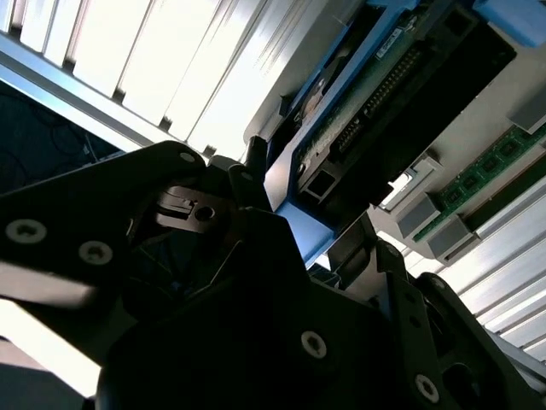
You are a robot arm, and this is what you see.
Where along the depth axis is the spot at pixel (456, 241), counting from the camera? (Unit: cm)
~26.8 cm
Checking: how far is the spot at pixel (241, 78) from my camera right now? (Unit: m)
~0.243 m
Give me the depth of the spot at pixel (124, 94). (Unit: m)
~0.257 m
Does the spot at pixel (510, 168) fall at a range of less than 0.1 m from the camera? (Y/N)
N
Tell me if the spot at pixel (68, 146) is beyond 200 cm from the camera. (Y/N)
N
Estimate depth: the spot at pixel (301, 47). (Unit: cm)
~22.4 cm
